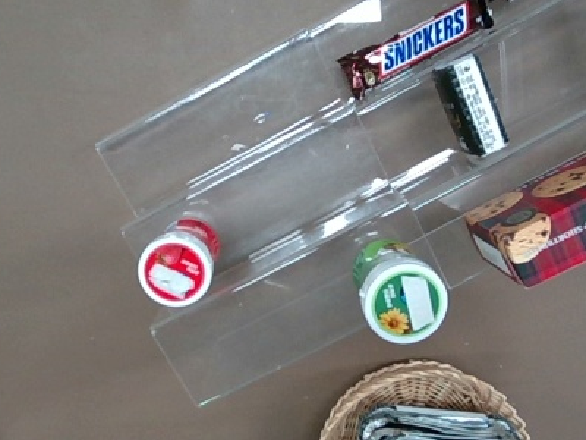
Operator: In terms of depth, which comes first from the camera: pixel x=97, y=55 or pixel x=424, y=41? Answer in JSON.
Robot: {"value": "pixel x=424, y=41"}
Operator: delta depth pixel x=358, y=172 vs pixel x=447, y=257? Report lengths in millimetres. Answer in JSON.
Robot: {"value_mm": 80}
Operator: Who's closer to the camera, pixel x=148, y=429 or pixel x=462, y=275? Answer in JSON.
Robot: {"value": "pixel x=462, y=275"}
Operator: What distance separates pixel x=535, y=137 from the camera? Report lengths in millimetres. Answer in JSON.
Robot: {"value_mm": 556}
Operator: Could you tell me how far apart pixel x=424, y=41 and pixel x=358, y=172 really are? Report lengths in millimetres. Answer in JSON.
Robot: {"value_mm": 141}
